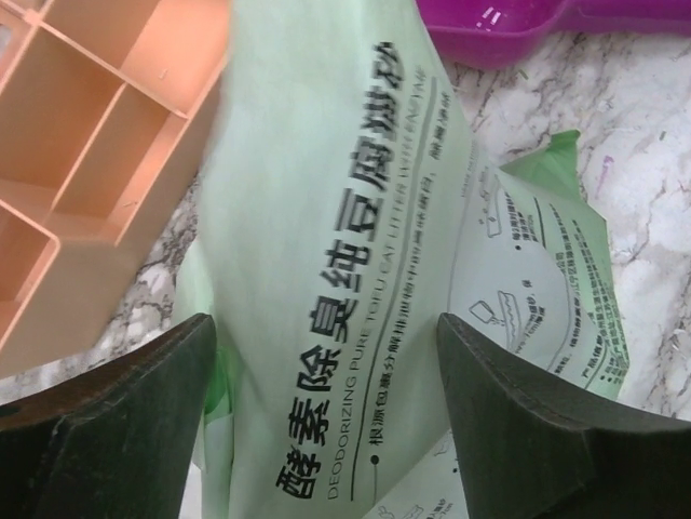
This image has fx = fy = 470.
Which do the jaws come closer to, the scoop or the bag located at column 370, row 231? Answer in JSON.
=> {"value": "bag"}
